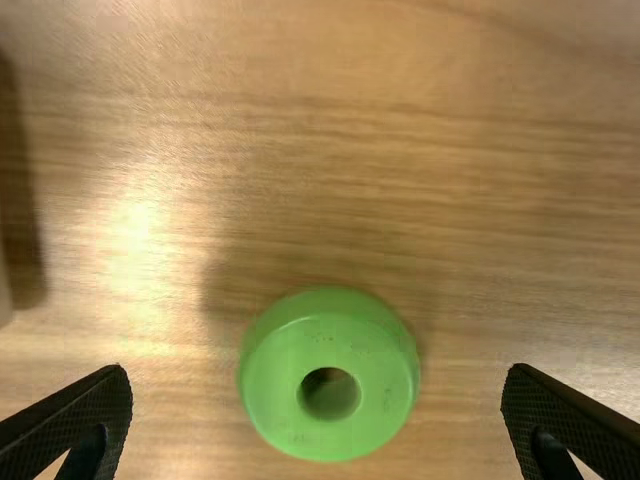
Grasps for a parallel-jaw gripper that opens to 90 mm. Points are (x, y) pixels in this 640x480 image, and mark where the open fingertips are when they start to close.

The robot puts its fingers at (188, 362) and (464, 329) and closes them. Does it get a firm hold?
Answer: Yes

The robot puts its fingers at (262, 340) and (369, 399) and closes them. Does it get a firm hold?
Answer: No

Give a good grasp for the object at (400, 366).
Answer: [[208, 364], [444, 355]]

